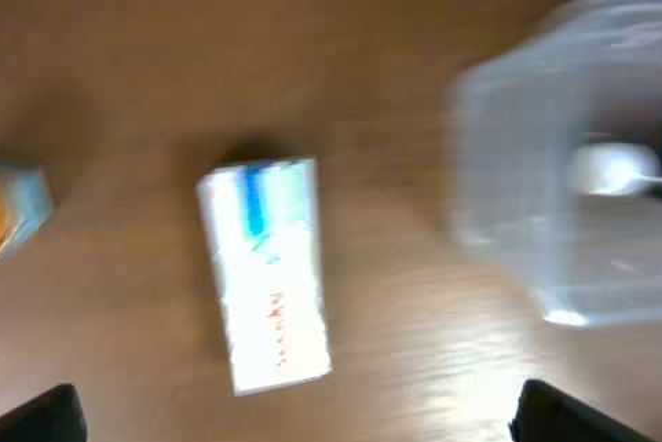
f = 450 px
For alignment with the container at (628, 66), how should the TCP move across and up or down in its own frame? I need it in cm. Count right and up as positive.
(+20.5, +5.3)
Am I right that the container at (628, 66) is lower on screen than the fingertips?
no
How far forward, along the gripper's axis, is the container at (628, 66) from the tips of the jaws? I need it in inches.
9.1
